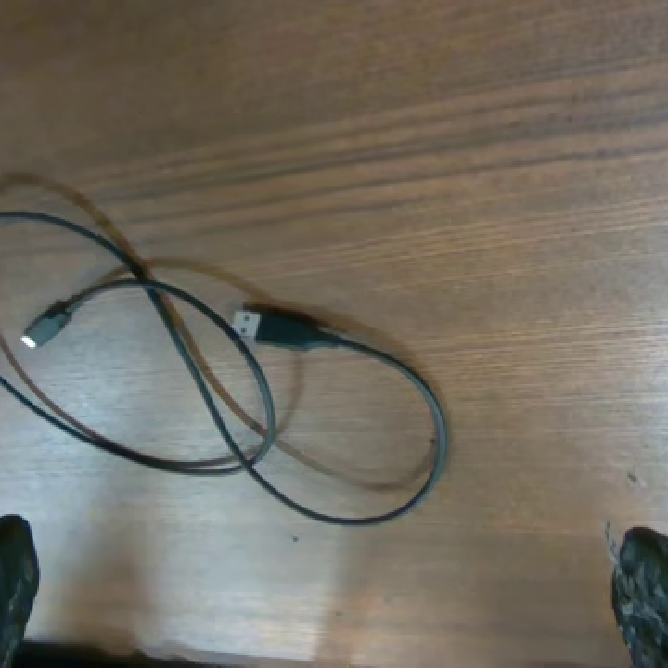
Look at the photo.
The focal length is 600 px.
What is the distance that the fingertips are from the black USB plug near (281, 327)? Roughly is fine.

I estimate 19cm.

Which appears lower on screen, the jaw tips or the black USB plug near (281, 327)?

In the picture, the jaw tips appear lower than the black USB plug near (281, 327).

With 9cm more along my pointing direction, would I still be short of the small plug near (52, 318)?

Yes.

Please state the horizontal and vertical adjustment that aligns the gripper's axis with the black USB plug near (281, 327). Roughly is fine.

It's 2cm to the left and 4cm down.

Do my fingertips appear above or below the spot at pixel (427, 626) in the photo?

In the photo, the fingertips are above the spot at pixel (427, 626).

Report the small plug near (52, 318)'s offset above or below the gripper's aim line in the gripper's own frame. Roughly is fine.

Move 5cm down.

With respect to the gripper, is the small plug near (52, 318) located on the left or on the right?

Left for the small plug near (52, 318).

